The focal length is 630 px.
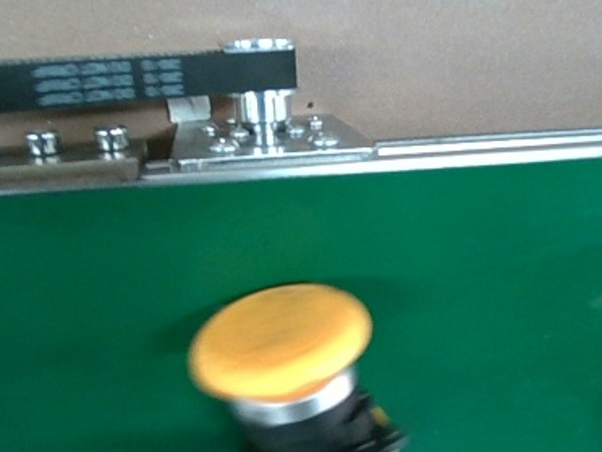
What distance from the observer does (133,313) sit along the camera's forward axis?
0.499ft

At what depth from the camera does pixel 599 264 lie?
0.169 m

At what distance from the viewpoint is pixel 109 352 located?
0.154m

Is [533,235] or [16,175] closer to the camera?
[16,175]

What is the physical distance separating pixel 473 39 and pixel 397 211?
0.303 ft

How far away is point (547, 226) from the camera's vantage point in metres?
0.163

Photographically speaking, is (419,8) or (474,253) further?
(419,8)

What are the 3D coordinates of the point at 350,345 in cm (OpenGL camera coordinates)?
(1.2, -2.9, -14.8)

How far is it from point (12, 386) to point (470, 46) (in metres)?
0.175

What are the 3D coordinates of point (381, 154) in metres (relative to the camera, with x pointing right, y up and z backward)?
(0.020, 0.017, -0.153)

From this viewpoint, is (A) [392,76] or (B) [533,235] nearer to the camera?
(B) [533,235]

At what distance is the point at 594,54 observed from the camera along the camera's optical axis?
0.225 metres

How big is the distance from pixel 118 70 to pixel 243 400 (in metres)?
0.085

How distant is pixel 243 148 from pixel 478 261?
67mm

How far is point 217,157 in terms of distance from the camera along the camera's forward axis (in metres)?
0.152

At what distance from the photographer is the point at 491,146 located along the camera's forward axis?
15.9 cm

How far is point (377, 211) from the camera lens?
15.4 centimetres

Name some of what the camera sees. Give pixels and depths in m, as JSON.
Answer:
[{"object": "yellow-capped button", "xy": [285, 363], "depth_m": 0.142}]
